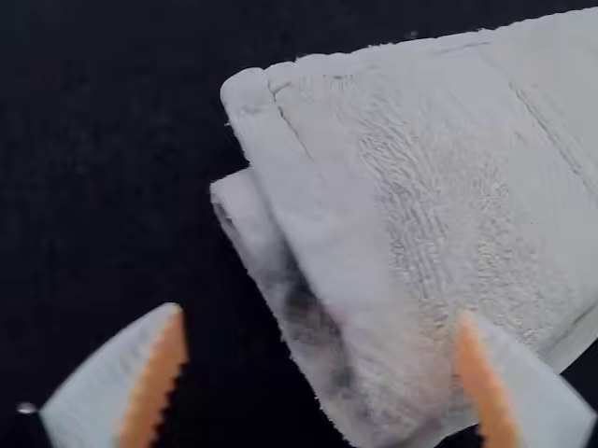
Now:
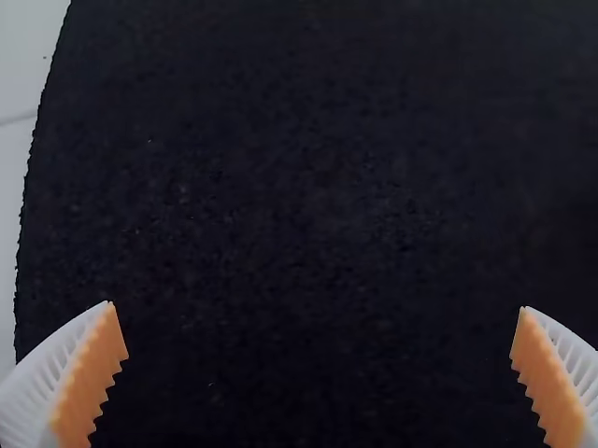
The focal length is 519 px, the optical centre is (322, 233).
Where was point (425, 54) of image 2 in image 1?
[63, 57]
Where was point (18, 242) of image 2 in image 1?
out of view
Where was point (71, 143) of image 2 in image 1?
out of view
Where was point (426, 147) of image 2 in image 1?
[38, 194]
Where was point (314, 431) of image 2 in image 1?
out of view
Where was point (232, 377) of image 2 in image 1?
out of view
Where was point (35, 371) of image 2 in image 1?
on the gripper
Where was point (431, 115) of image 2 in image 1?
[50, 145]
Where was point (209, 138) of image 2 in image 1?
out of view
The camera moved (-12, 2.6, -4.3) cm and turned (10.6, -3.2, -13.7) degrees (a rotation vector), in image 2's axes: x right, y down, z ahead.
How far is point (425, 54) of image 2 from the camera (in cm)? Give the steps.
In image 1: (63, 57)
Lens distortion: too large to triangulate
Estimated depth ≈ 21.9 cm
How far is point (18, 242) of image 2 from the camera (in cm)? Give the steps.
In image 1: out of view, so can't triangulate
Estimated depth ≈ 15.7 cm
